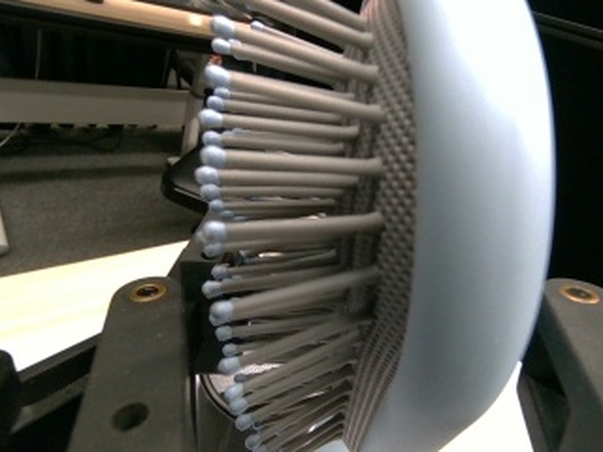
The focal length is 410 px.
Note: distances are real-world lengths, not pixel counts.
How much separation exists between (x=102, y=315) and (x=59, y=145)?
1.725 metres

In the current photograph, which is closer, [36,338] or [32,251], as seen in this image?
[36,338]

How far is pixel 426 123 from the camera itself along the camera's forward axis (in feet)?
0.169

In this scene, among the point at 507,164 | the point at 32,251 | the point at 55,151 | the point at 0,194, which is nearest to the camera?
the point at 507,164

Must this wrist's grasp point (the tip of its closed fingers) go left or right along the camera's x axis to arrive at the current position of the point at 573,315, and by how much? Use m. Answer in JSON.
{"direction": "right", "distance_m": 0.033}

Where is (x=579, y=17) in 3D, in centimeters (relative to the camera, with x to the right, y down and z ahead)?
(58.7, -43.9, 83.7)

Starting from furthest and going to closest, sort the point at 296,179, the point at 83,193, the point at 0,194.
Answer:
1. the point at 83,193
2. the point at 0,194
3. the point at 296,179

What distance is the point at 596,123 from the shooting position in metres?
0.866

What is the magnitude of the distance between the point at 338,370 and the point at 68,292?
40.7 cm

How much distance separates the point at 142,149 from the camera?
198.6cm

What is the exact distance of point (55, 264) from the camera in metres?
1.250

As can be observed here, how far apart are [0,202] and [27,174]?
20.9cm

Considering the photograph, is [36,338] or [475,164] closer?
[475,164]

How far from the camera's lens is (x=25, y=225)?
53.03 inches

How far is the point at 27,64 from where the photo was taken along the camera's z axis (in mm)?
1551

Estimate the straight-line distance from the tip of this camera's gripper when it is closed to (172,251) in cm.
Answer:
42.6

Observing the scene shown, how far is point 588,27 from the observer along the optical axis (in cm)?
82.7

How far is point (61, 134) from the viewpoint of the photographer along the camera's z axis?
189.0 cm

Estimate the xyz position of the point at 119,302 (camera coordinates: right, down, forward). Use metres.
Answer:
(-0.033, 0.014, 0.075)

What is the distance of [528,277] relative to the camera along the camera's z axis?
2.04 inches

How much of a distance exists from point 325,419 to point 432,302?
43 mm

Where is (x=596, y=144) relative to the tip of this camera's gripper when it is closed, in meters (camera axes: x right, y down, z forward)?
(0.637, -0.183, 0.763)

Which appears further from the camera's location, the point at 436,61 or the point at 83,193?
the point at 83,193

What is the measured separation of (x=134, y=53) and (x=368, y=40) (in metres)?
1.948

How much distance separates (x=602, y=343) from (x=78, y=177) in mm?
1858

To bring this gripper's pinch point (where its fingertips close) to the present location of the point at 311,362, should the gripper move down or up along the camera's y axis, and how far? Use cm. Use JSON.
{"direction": "down", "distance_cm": 2.3}

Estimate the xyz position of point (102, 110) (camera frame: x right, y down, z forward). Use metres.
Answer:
(-0.739, -0.432, 1.542)
